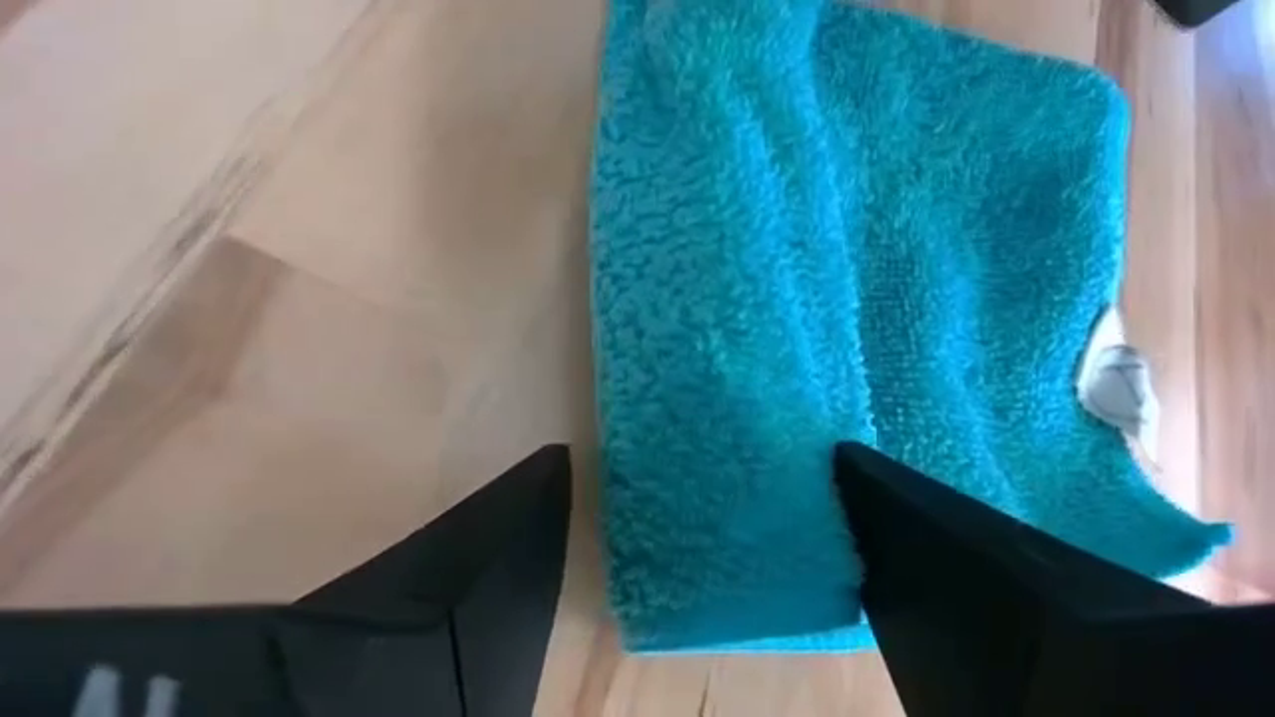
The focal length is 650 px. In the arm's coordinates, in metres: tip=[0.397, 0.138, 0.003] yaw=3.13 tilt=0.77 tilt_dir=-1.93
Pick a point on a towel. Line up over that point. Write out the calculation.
Towel: pixel (857, 208)
Spot straight below the gripper: (704, 471)
Error right in the image ≈ 0.041 m
Error up in the image ≈ 0.062 m
Image right, in the arm's axes = (cos(yaw), sin(yaw)) = (cos(3.13), sin(3.13)) = (-1.000, 0.012)
Image up, in the arm's axes = (-sin(yaw), cos(yaw)) = (-0.012, -1.000)
Move = error right × image right + error up × image up = 0.041 × (-1.000, 0.012) + 0.062 × (-0.012, -1.000) = (-0.042, -0.062) m
Goal = tip + move = (0.397, 0.138) + (-0.042, -0.062) = (0.355, 0.076) m
Length of the move = √((-0.042)² + (-0.062)²) = 0.075 m
Lined up already (within 0.02 m)? 0.075 ≥ 0.02, so no
